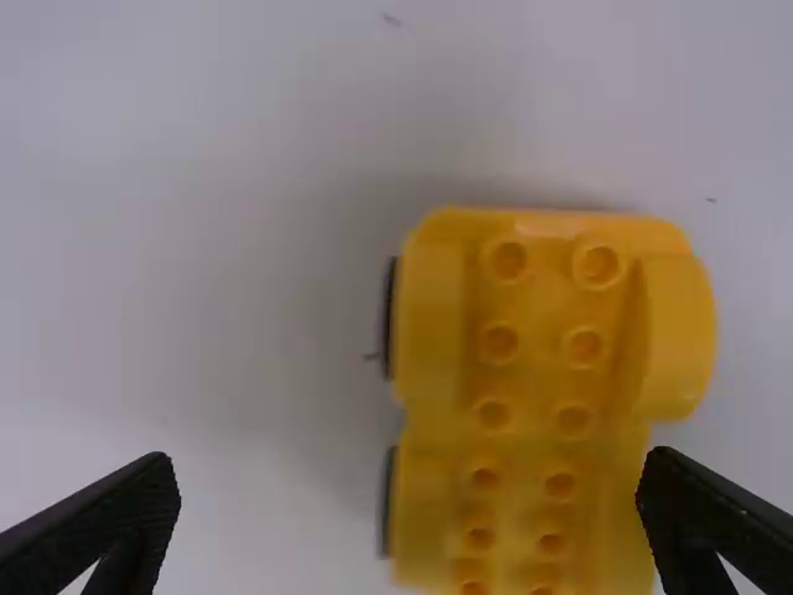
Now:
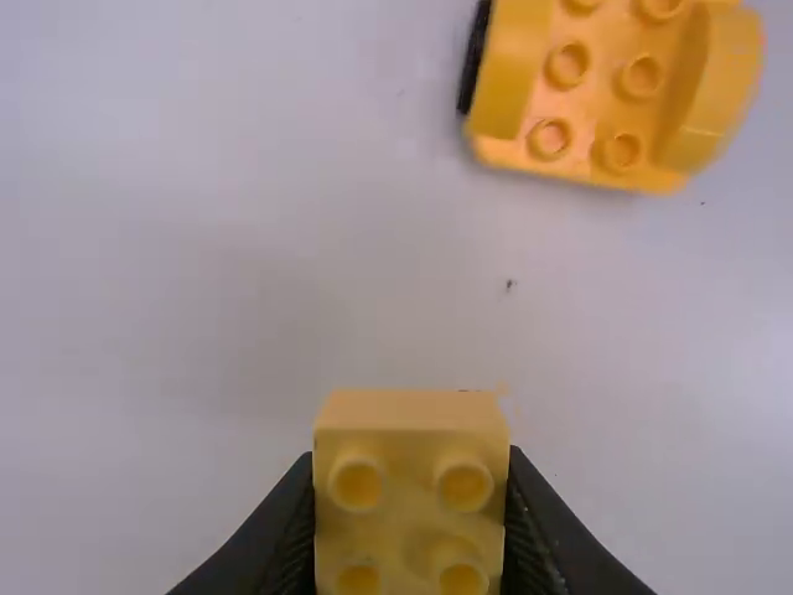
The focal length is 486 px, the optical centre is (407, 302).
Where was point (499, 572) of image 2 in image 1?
on the gripper
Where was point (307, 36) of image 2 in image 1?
[226, 442]
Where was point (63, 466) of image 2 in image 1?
out of view
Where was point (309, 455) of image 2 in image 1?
on the gripper
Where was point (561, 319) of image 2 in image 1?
out of view
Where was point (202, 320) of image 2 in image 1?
out of view
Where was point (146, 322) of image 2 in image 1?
out of view
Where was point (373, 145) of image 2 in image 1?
[310, 518]
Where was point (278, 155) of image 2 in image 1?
[226, 531]
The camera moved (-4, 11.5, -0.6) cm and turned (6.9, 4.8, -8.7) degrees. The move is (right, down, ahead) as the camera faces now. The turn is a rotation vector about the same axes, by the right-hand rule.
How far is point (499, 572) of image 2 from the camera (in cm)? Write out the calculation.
In image 1: it moves with the camera, so can't triangulate
Depth ≈ 8.0 cm
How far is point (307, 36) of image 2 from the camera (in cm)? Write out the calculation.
In image 1: (226, 442)
Lens distortion: small
Corrected for the turn = (226, 442) rotated by (-6.9, -4.8, 8.7) degrees = (144, 479)
Disparity in y = 479 - 36 = 443 px
Pixels from centre = 479 - 302 = 177 px
Depth = (focal length · move down - pixels from centre · move ahead) / disparity = (486 · 11.5 - 177 · (-0.6)) / 443 = (5589 - (-106.2)) / 443 = 5695.2 / 443 = 12.9 cm
